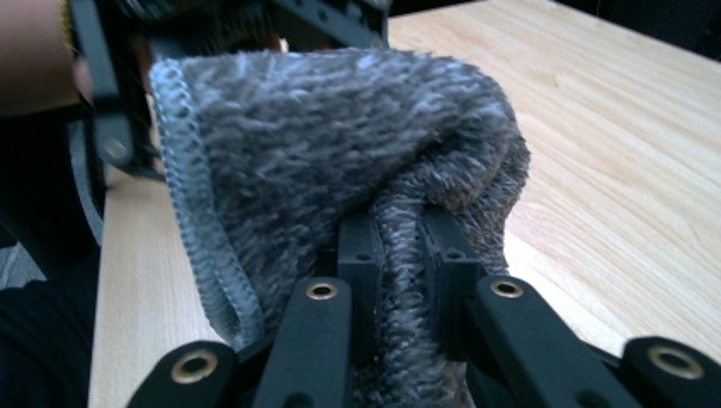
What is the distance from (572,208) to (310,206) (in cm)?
23.0

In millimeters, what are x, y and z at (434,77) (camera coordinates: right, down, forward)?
(18, -30, 88)

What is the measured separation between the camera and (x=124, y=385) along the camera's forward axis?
0.590 ft

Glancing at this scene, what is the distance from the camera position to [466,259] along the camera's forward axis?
7.4cm

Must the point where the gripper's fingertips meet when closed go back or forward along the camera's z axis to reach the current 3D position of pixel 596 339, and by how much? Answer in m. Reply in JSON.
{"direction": "forward", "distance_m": 0.077}

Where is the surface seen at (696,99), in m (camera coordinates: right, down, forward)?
(0.316, -0.098, 0.345)

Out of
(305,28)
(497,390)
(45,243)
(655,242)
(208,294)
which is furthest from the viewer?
(45,243)

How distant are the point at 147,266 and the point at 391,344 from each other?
8.12 inches

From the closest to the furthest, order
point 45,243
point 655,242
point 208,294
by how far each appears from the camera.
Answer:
point 208,294 < point 655,242 < point 45,243

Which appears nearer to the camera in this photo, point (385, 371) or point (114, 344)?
point (385, 371)

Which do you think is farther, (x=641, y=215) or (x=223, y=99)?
(x=641, y=215)

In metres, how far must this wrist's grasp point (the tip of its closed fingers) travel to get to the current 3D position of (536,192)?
0.194

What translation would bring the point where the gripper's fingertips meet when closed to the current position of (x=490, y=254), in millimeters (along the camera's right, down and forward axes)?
(29, 8, -6)

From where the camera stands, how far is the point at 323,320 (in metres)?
0.061

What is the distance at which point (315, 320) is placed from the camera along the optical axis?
0.200 feet

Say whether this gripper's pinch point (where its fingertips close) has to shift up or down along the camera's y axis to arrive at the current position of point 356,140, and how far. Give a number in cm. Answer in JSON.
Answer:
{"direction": "up", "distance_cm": 2.1}

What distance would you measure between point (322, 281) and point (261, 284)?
2.2 cm

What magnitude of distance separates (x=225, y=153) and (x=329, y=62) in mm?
30

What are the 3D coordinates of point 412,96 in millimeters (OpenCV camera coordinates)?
(12, -25, 86)

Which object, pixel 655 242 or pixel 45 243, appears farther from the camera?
pixel 45 243

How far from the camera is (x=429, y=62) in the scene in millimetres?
89

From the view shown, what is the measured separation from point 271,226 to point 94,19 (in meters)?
0.092

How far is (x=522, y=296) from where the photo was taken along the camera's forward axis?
66mm

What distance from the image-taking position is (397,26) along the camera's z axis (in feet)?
1.636

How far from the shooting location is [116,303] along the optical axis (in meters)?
0.212

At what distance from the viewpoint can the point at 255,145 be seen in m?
0.077

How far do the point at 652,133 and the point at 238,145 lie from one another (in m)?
0.362
